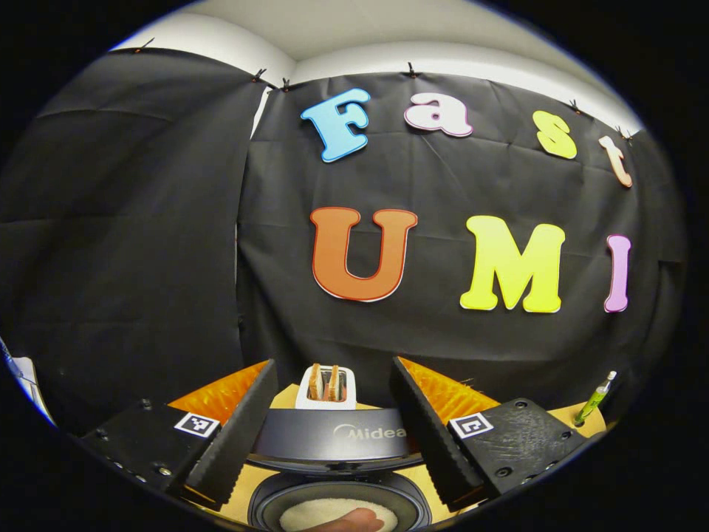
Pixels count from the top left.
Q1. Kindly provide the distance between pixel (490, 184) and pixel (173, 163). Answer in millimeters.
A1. 946 millimeters

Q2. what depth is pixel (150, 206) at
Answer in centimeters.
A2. 46.2 centimeters

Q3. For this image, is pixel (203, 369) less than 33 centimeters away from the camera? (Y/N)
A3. N

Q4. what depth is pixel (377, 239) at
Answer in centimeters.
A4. 64.8 centimeters

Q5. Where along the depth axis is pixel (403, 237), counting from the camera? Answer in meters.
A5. 0.631 meters

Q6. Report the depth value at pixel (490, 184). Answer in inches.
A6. 22.3 inches

